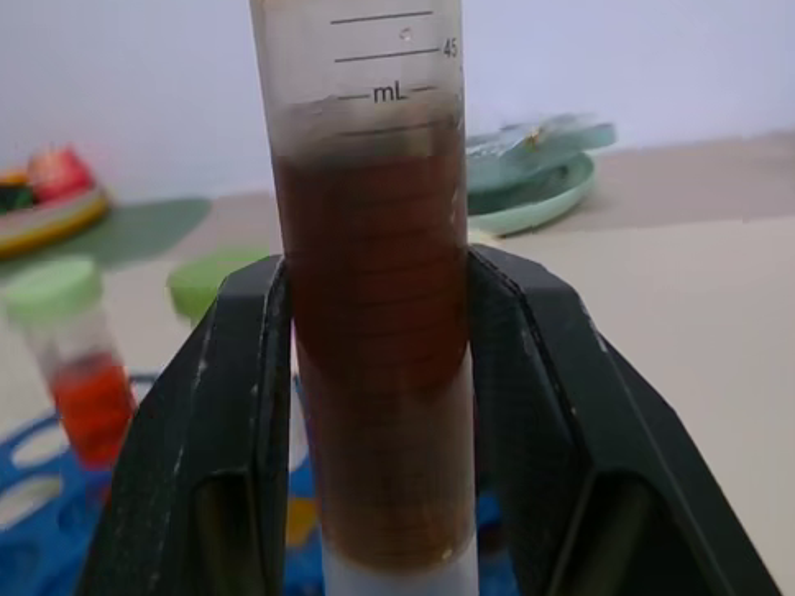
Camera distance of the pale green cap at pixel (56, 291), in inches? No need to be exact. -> About 9 in
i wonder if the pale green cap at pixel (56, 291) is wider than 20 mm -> Yes
